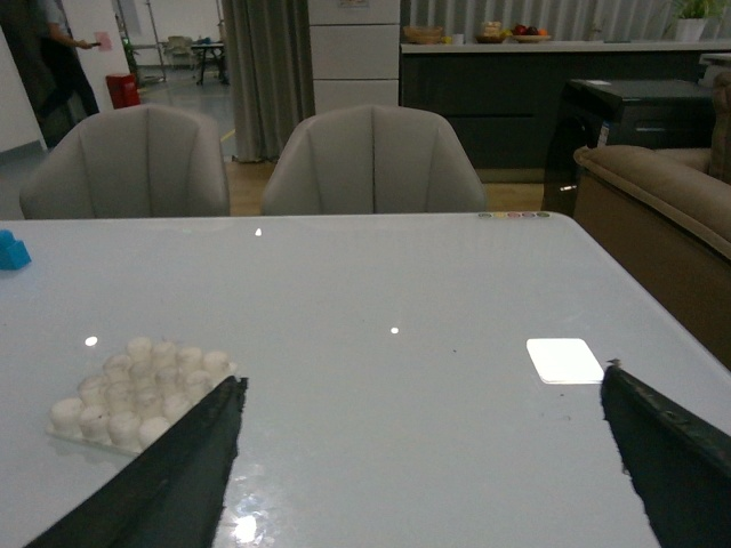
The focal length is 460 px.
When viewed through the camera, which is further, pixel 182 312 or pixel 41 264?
pixel 41 264

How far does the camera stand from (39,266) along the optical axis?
729 mm

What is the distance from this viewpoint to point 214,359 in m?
0.470

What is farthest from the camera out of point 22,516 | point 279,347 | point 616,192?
point 616,192

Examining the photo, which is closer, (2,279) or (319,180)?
(2,279)

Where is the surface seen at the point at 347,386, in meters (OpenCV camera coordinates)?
(-0.020, 0.113, 0.481)

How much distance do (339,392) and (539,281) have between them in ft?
1.171

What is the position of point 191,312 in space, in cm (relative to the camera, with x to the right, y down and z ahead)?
(-23.6, 4.4, 61.2)

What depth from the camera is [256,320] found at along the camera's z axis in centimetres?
59.3

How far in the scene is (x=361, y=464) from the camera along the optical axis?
397 mm

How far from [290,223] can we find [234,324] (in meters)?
0.329

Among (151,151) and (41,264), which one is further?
(151,151)

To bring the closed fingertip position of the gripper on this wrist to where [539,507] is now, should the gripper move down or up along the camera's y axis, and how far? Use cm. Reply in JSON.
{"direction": "down", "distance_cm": 15.9}

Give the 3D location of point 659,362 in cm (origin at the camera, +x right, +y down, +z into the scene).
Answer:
(33.0, 9.3, 50.7)

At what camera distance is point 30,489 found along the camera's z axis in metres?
0.380

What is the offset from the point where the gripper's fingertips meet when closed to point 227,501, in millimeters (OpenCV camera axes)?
(-120, 158, 267)

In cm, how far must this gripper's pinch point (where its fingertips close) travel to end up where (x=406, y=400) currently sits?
37.8

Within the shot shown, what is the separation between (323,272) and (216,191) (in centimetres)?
38.7

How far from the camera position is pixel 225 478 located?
0.090 metres

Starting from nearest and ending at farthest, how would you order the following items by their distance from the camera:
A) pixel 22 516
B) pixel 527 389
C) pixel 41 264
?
pixel 22 516
pixel 527 389
pixel 41 264

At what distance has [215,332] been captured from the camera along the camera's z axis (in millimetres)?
569

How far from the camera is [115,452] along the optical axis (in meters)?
0.402

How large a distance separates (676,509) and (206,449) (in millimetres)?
83

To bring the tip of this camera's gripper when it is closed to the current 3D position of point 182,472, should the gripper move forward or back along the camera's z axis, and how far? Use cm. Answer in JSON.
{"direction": "back", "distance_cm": 2.7}

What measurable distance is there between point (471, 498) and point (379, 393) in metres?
0.140

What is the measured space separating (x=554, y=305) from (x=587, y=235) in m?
0.248

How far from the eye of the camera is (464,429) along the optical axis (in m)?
0.428
